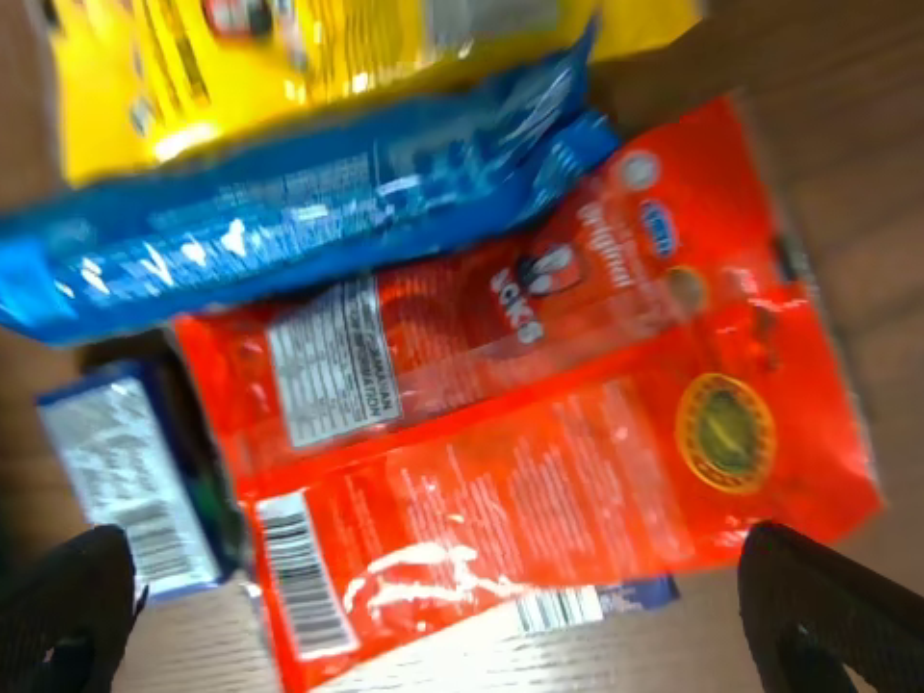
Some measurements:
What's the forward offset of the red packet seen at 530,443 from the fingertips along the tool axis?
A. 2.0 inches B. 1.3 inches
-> A
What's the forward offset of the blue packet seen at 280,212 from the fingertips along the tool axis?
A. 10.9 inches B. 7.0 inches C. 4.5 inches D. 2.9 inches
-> D
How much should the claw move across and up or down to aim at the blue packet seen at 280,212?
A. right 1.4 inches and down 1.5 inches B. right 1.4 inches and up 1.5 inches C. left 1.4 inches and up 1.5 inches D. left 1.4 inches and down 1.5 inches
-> C
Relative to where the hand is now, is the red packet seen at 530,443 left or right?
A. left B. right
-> B
